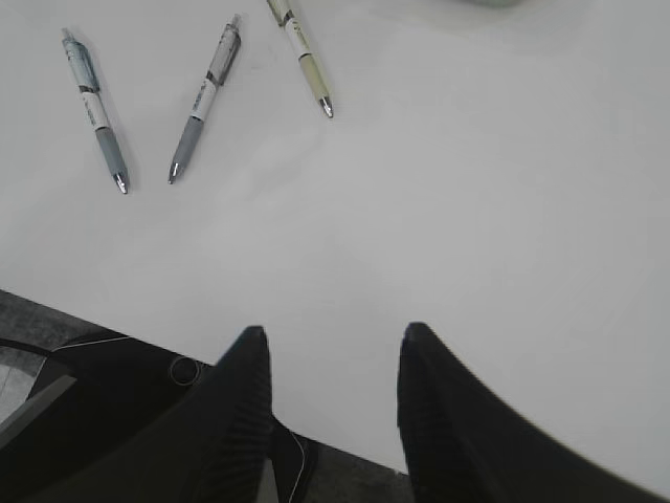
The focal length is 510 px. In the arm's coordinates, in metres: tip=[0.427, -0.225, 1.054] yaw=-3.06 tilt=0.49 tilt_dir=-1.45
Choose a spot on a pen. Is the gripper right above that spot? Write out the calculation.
Pen: at (77, 52)
Spot straight below the gripper: (333, 288)
Offset right in the picture ≈ -0.203 m
Offset up in the picture ≈ 0.189 m
Picture right, in the arm's axes = (cos(yaw), sin(yaw)) = (cos(-3.06), sin(-3.06)) = (-0.997, -0.082)
Picture up, in the arm's axes = (-sin(yaw), cos(yaw)) = (0.082, -0.997)
Move = offset right * picture right + offset up * picture up = -0.203 * (-0.997, -0.082) + 0.189 * (0.082, -0.997) = (0.218, -0.172) m
Goal = tip + move = (0.427, -0.225) + (0.218, -0.172) = (0.645, -0.397) m
Length of the move = sqrt(0.218^2 + (-0.172)^2) = 0.278 m
Lined up (within 0.02 m)? 0.278 >= 0.02, so no
